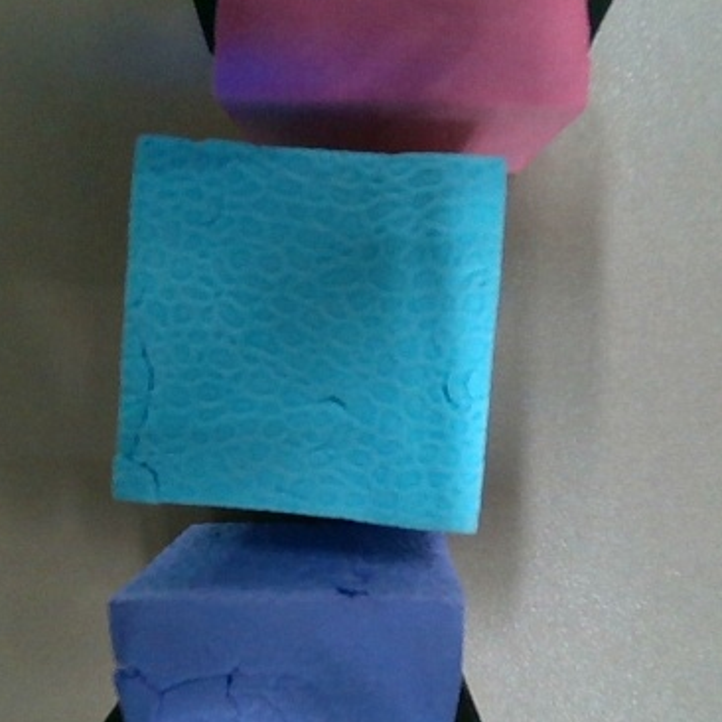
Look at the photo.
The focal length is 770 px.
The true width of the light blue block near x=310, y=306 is 5.7 cm.
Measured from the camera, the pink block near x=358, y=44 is 11.9 cm away.
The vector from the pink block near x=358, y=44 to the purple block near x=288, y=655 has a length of 9.6 cm.
